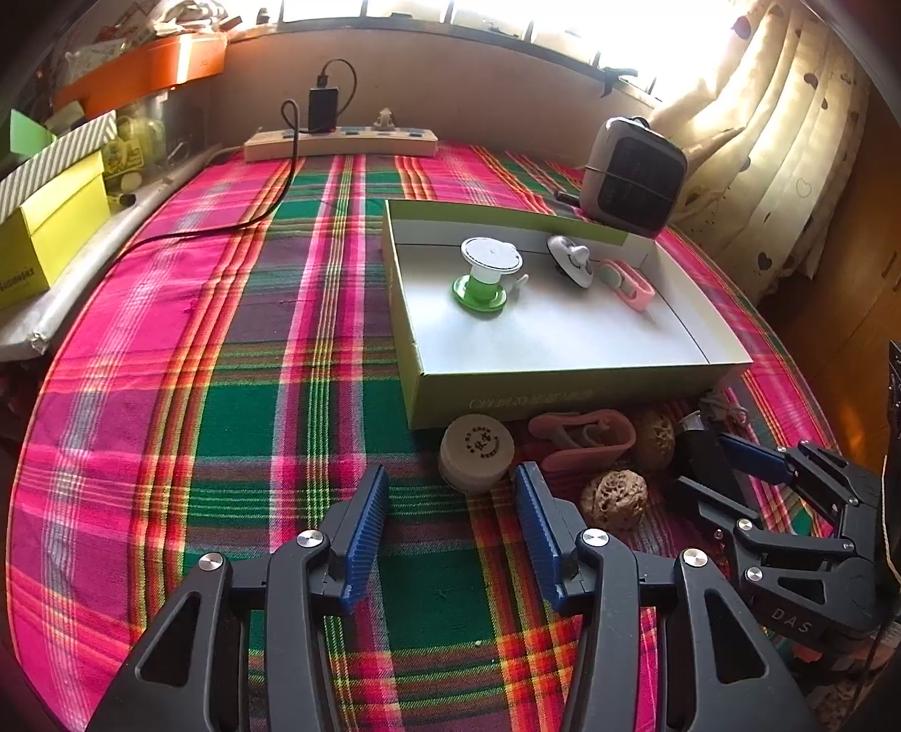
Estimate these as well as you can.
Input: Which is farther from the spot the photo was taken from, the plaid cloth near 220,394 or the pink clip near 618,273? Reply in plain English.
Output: Checking the plaid cloth near 220,394 against the pink clip near 618,273, the farther from the camera turns out to be the pink clip.
